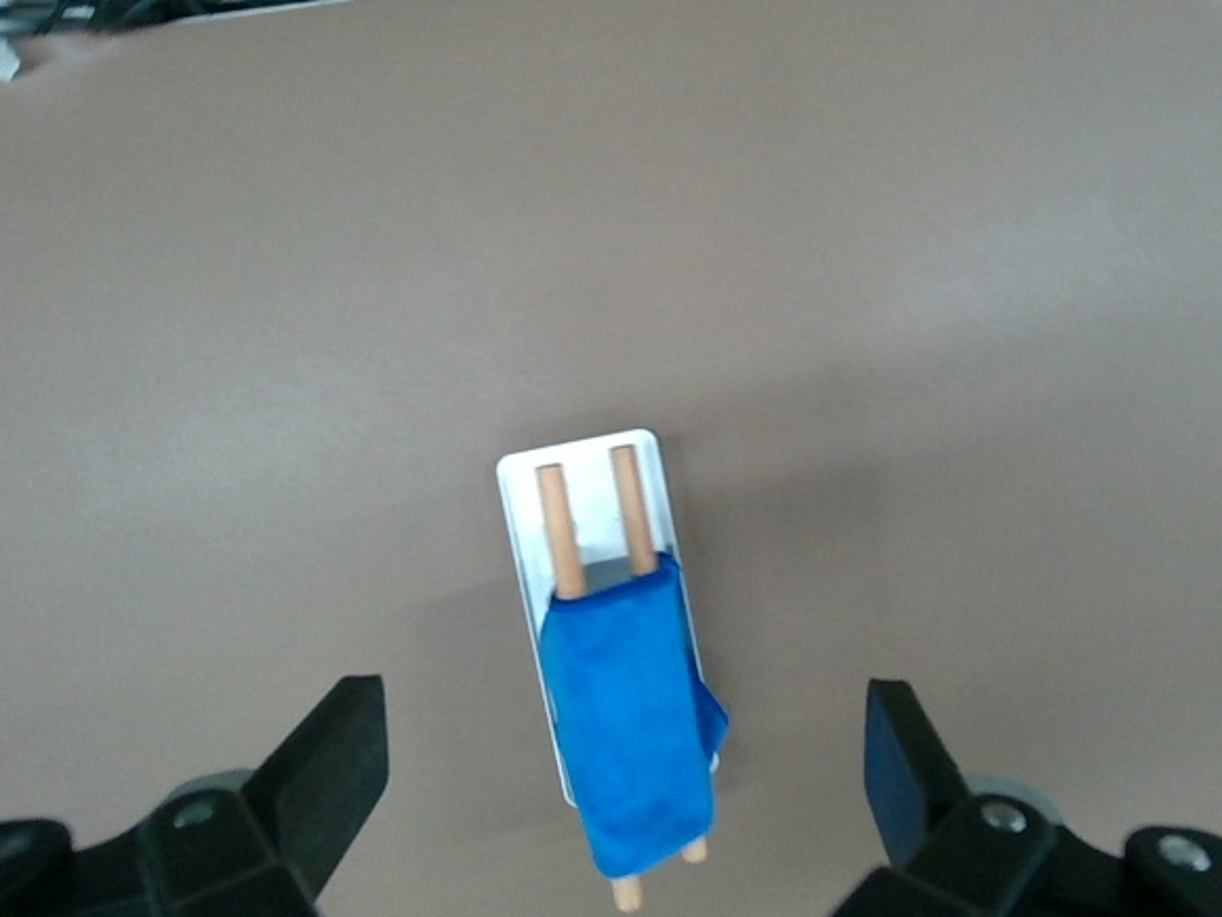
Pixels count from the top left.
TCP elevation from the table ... 15.4 in.
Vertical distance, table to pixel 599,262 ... 0.0 in.
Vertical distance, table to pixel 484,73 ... 0.0 in.
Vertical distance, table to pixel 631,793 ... 5.1 in.
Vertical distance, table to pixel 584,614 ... 5.4 in.
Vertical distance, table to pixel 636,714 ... 5.0 in.
